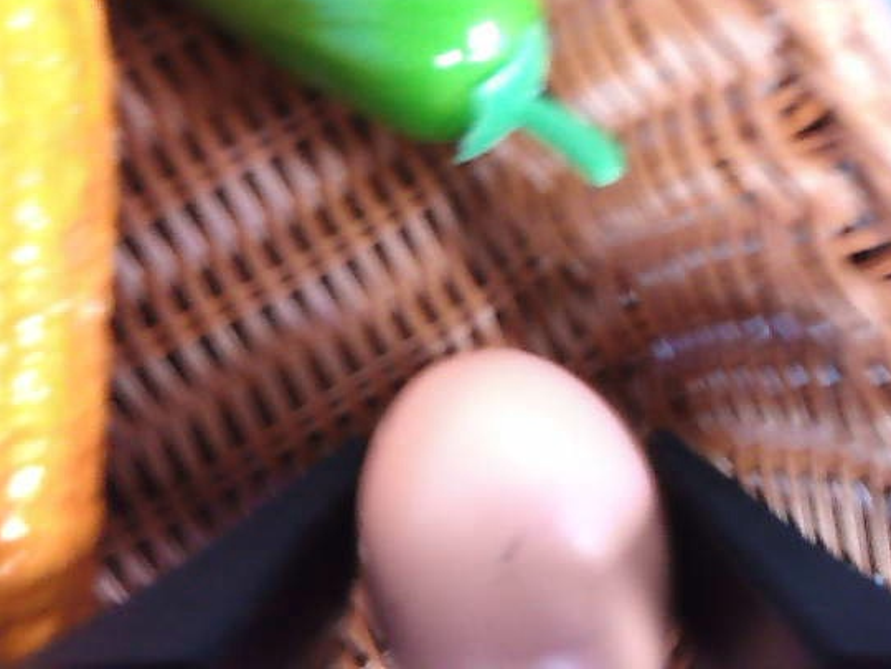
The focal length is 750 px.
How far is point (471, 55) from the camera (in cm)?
9.9
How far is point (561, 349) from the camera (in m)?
0.14
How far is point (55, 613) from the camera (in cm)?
9.1
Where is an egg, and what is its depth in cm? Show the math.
Pixel: (509, 511)
Edge pixels: (358, 509), (660, 509)
Span in the image = 660 − 358 = 302 px
Physical span ≈ 3.8 cm
Distance = focal length × physical span ÷ span in the image = 750 × 3.8 ÷ 302 = 9.4 cm
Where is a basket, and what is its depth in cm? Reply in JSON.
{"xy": [791, 293], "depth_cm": 10.8}
